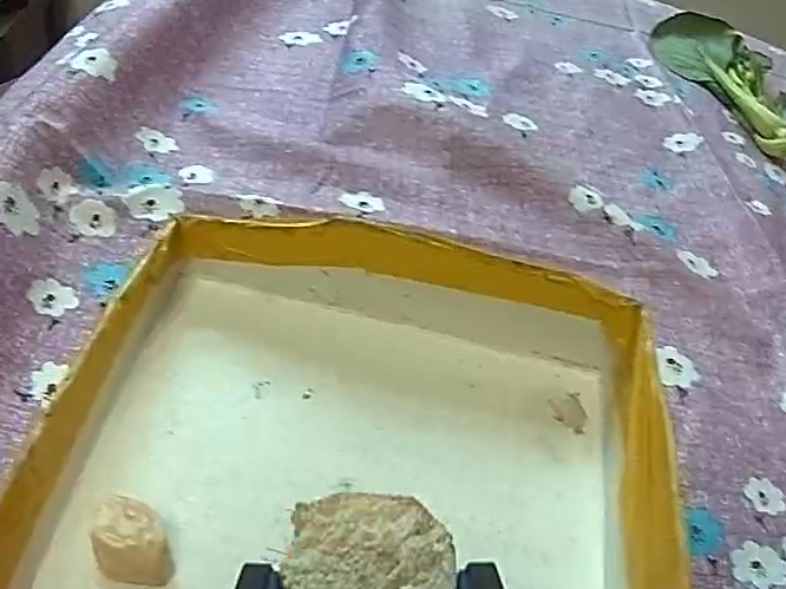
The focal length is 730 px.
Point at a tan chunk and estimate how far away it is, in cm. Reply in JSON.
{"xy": [129, 536], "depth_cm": 20.0}
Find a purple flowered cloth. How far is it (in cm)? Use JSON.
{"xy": [287, 61], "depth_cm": 41.4}
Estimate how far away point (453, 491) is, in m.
0.25
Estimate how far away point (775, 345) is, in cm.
31.4
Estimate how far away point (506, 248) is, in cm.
32.7
